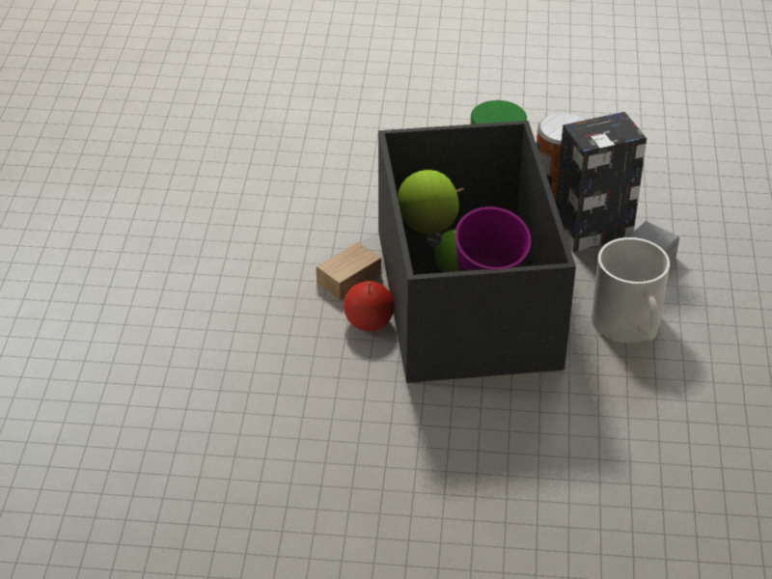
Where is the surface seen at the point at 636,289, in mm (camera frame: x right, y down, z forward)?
(310, 1, 1929)

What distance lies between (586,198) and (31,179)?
79.5cm

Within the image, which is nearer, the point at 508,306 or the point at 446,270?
the point at 508,306

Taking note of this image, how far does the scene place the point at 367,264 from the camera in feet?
6.740

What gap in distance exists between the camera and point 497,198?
84.00 inches

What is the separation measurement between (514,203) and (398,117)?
0.305 meters

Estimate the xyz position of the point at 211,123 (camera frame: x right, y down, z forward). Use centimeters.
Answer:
(-26.2, -25.1, 234.8)

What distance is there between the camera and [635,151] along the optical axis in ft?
6.698

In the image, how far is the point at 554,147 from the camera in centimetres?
213.6

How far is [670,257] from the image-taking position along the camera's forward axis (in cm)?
209.6

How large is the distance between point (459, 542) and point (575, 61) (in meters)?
1.003

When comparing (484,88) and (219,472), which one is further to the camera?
(484,88)

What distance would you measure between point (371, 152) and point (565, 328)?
52.1 centimetres

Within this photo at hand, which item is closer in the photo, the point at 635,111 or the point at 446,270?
the point at 446,270

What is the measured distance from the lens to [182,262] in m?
2.103

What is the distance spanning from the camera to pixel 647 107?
7.815 feet

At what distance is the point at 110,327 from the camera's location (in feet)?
6.583
